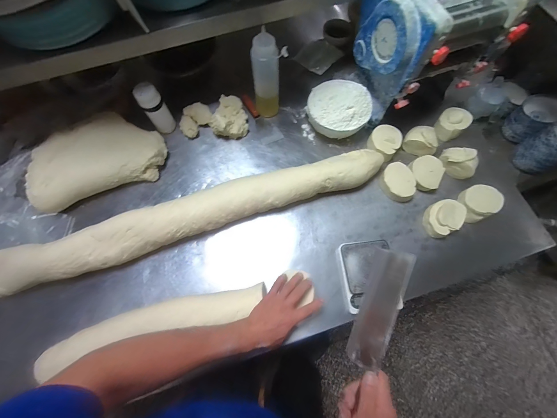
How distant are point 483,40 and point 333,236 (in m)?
0.621

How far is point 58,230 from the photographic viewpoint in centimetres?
70.7

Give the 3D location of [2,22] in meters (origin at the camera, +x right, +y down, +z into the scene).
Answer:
(-0.521, -0.352, 0.471)

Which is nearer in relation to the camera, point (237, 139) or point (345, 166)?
point (345, 166)

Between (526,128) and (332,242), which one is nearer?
(332,242)

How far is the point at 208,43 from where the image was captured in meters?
0.811

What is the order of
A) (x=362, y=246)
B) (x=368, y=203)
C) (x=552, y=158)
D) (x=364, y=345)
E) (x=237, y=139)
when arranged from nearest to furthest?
(x=364, y=345) → (x=362, y=246) → (x=368, y=203) → (x=237, y=139) → (x=552, y=158)

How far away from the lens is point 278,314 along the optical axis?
0.519 metres

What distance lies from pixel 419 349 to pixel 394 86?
4.556 feet

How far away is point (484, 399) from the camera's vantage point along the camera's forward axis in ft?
4.333

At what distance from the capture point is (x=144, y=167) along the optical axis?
28.25 inches

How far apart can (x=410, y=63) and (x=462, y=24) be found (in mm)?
125

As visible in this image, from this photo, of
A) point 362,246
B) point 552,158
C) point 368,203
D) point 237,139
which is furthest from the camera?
point 552,158

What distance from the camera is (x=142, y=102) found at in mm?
706

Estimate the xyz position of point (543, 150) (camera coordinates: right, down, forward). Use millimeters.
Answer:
(1418, -314, 1330)

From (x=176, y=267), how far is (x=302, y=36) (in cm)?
101.3

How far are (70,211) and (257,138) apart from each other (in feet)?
1.959

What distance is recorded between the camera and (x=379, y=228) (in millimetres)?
713

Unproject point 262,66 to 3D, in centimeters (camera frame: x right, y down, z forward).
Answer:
(-4.4, -39.2, 68.6)

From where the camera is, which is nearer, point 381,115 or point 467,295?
point 381,115

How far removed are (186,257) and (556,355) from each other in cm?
207.5

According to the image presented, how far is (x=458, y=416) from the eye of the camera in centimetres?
129.5

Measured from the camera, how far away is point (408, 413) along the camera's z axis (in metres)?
1.280
